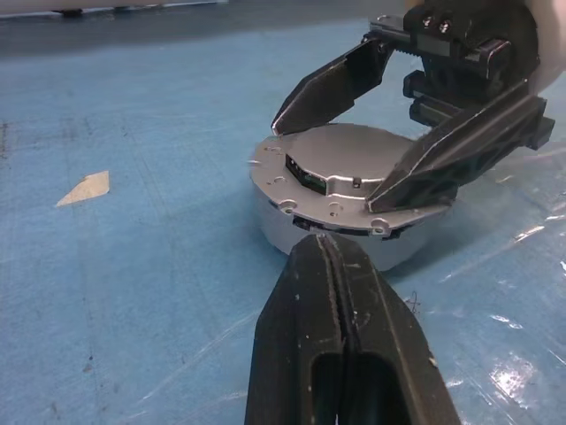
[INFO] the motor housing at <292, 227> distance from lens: 14.1 cm
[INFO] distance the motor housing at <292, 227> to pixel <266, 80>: 24.8 cm
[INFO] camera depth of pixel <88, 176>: 21.7 cm
